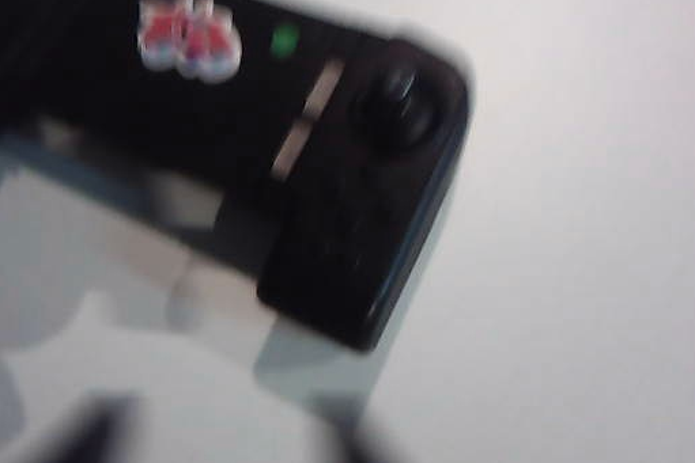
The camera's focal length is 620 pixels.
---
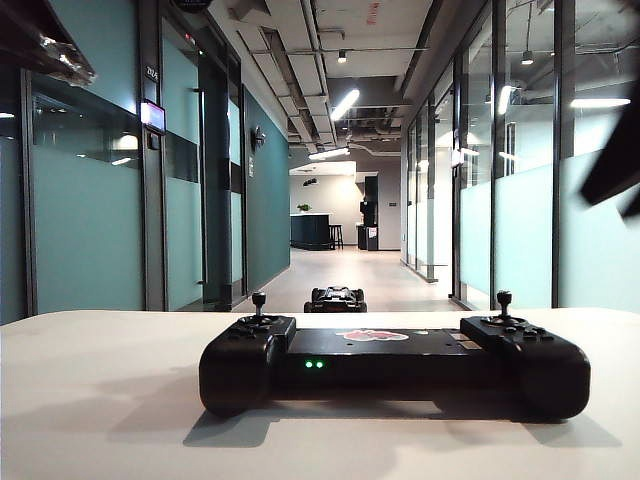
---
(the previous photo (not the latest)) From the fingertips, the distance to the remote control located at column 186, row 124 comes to 14 centimetres.
